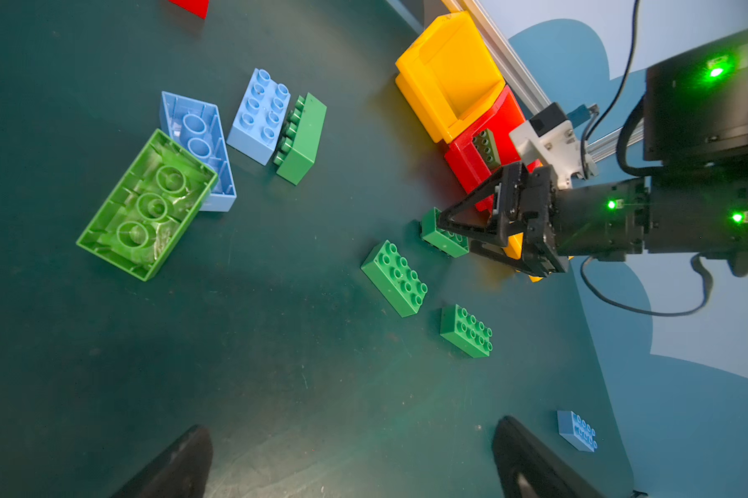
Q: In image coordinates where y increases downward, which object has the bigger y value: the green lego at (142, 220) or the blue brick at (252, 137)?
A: the green lego
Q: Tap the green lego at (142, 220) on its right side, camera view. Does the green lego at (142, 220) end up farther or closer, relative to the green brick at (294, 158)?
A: farther
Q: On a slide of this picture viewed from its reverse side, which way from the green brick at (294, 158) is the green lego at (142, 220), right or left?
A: right
